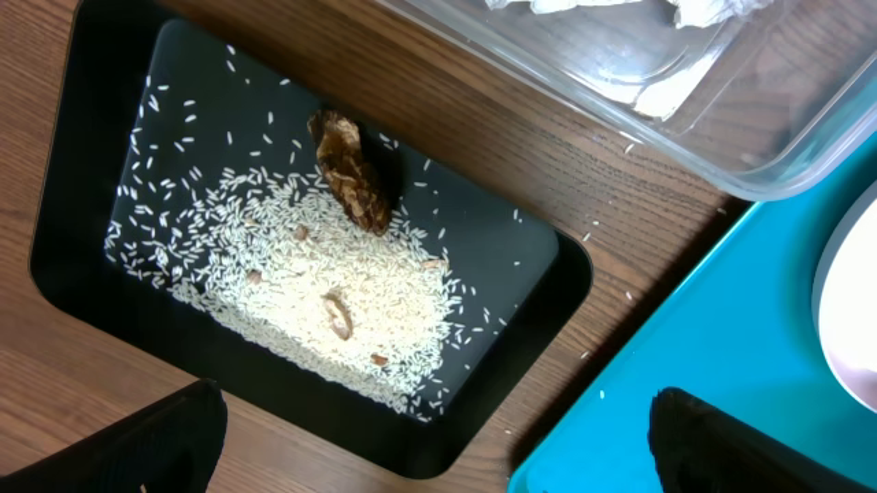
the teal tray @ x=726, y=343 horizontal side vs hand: right
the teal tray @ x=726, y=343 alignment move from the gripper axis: right 17.4 centimeters, down 9.7 centimeters
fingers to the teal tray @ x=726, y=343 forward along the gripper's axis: 14.5 centimeters
